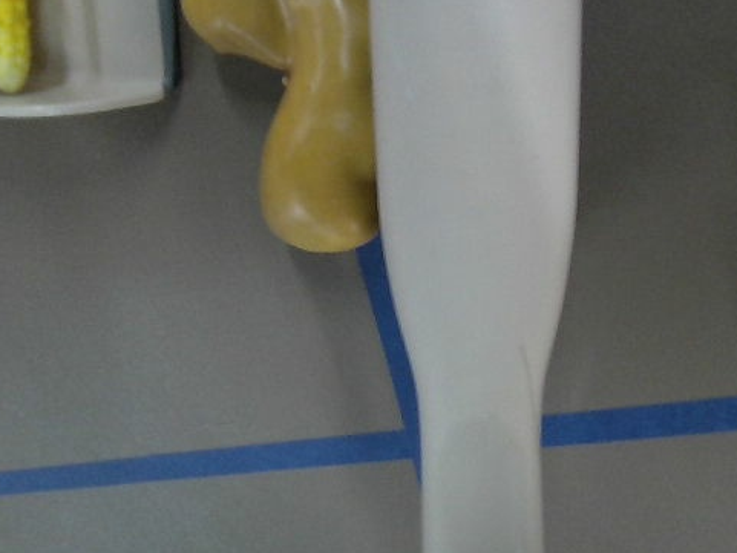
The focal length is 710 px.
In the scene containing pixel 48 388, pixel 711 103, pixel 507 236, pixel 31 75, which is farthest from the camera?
pixel 48 388

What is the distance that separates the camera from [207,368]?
241 millimetres

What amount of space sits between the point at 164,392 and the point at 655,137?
0.18 metres

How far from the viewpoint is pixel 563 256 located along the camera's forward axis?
0.12m

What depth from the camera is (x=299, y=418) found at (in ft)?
0.77

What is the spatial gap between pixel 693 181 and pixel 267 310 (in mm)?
130

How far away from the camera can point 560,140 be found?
116 millimetres

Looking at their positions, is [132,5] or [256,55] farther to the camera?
[132,5]

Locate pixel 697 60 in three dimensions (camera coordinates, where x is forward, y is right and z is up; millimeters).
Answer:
(165, 80, 52)

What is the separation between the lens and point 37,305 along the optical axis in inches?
10.22

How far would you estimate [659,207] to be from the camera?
17.7 cm

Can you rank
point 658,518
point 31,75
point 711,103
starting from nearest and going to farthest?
point 711,103, point 658,518, point 31,75

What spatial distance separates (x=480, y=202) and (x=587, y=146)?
0.08 m

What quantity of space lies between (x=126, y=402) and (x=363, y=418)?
9.0 cm

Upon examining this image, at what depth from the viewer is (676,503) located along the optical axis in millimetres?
197

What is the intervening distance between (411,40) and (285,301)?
0.12 m

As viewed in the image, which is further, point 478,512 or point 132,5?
point 132,5

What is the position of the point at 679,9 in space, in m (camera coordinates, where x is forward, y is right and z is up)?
(0.164, 0.074, 0.064)

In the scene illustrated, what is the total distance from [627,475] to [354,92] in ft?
0.43

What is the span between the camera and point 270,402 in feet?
0.77

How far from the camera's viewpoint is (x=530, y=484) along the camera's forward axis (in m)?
0.12

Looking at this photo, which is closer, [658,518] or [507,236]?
[507,236]

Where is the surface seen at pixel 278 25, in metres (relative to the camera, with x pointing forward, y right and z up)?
(0.161, -0.020, 0.057)
